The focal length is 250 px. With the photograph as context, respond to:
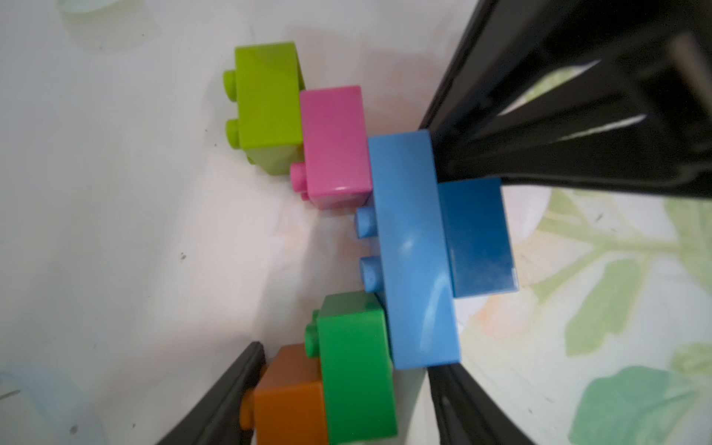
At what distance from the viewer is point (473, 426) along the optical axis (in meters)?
0.067

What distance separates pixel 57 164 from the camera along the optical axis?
110mm

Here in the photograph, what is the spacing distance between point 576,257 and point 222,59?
7.08 inches

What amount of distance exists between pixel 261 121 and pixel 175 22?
82 mm

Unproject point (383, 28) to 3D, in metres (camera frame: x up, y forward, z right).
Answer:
(0.083, 0.118, 0.017)

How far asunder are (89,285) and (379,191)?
0.127 meters

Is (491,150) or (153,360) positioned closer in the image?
(491,150)

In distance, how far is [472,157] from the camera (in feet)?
0.287

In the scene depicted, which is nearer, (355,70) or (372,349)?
(372,349)

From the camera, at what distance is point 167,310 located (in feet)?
0.343

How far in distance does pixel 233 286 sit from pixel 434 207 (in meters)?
0.086

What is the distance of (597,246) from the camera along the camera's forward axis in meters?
0.109

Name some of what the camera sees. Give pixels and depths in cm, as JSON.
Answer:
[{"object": "dark blue brick", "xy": [477, 238], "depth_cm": 7.5}]

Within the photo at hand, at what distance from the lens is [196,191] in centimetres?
10.9

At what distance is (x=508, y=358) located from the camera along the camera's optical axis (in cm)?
10.4

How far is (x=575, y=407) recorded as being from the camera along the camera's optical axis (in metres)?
0.103

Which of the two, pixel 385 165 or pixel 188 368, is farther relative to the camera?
pixel 188 368

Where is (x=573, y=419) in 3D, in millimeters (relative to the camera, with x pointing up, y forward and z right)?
(-79, 102, 93)
